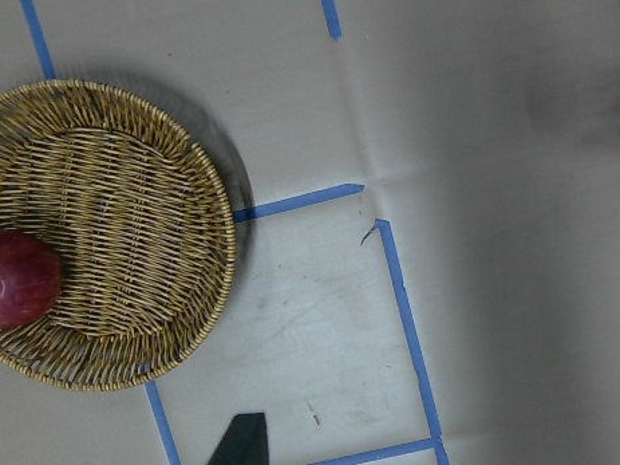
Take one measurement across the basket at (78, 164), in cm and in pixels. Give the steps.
Physical size ≈ 24.7 cm
Edge pixels: (98, 83), (98, 389)
Size in the image = 389 - 83 = 306 px
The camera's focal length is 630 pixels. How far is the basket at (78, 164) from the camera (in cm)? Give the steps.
Depth = focal length · physical size / size in the image = 630 · 24.7 / 306 = 50.9 cm
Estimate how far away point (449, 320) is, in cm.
53.4
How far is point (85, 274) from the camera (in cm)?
51.0
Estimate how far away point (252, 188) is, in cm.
51.4
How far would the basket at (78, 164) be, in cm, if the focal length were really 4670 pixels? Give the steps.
Depth = focal length · physical size / size in the image = 4670 · 24.7 / 306 = 377.0 cm
